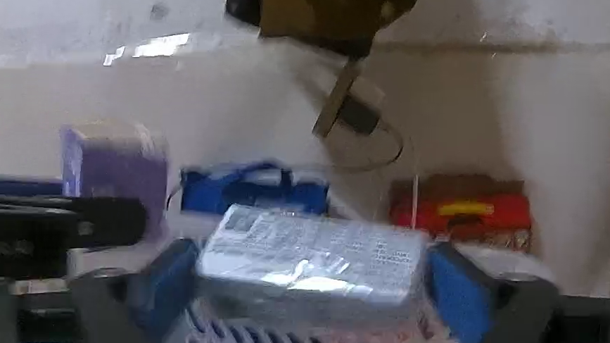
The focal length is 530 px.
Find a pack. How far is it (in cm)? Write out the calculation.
Position in the image: (313, 255)
Endpoints: (303, 326), (320, 216)
Size in the image = sqrt((320 - 303)^2 + (326 - 216)^2) = 111 px
Physical size: about 2.9 cm
Depth = focal length * physical size / size in the image = 530 * 2.9 / 111 = 13.8 cm
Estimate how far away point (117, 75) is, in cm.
91.3
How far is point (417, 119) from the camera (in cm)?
92.3
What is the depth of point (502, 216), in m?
0.906
